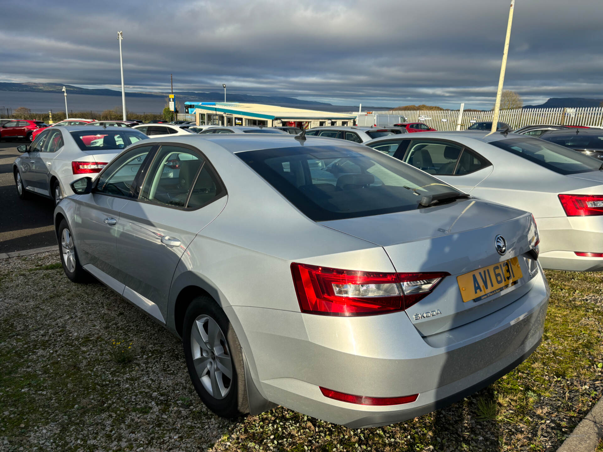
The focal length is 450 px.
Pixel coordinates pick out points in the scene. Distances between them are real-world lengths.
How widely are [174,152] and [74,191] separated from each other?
57.2 inches

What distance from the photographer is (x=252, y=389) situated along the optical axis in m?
2.28

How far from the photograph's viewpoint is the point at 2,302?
434 centimetres

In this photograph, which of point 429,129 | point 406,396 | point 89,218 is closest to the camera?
point 406,396

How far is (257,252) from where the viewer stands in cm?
219

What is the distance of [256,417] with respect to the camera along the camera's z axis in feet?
8.84

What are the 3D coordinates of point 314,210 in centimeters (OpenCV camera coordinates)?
(7, -8, 229)

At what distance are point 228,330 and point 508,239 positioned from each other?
1.51 metres

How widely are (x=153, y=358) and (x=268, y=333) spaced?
165 centimetres

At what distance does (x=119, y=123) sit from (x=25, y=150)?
12.8 metres

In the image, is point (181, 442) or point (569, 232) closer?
point (181, 442)

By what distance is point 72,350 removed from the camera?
345cm

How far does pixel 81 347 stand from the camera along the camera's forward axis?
3.50 meters

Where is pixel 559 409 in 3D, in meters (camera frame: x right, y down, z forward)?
(1.59, 1.13, 2.80)

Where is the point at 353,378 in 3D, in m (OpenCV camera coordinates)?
(0.22, 0.63, 1.89)

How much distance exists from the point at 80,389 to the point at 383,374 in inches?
83.7

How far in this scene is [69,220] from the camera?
449cm

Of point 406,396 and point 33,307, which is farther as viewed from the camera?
point 33,307

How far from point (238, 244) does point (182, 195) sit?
86 cm

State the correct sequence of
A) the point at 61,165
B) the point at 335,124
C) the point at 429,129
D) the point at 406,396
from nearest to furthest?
1. the point at 406,396
2. the point at 61,165
3. the point at 429,129
4. the point at 335,124

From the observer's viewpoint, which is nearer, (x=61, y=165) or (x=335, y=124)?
(x=61, y=165)

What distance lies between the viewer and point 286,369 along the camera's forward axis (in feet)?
6.82

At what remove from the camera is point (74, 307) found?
13.9ft
